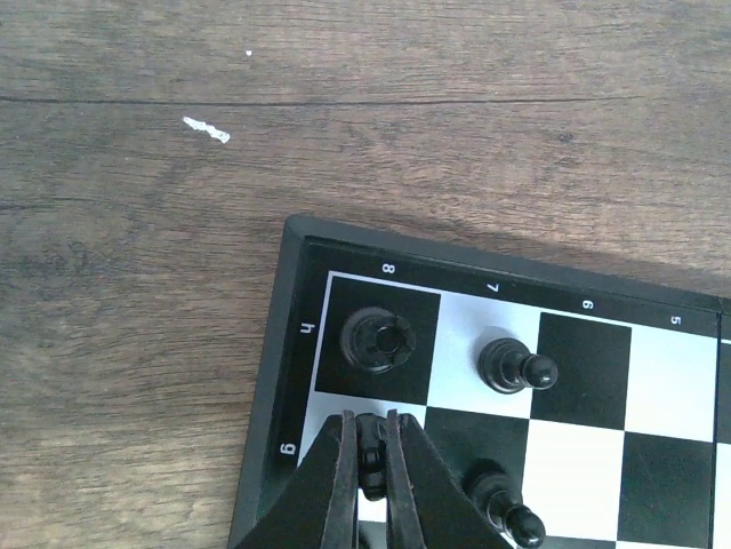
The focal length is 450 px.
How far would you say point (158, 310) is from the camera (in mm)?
131

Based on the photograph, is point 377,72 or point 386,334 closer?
point 386,334

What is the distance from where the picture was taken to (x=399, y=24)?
154mm

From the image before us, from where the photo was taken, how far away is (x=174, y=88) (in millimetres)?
138

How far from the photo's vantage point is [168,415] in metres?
0.13

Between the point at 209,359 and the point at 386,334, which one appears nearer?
the point at 386,334

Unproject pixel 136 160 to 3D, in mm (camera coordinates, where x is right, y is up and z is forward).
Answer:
(-71, 35, 134)

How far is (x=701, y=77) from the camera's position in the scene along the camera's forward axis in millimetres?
174

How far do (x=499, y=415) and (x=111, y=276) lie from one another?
0.12 metres

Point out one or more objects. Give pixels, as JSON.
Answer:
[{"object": "corner rook", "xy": [379, 339]}]

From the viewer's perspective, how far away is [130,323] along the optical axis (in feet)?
0.42

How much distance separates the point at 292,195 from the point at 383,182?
1.16 inches

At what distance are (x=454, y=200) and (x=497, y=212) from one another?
0.052 feet

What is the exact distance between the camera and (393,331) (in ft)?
0.32

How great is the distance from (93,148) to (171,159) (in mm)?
23

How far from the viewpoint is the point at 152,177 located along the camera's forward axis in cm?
13.4

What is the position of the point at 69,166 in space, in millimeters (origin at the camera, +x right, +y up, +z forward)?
(-89, 33, 131)
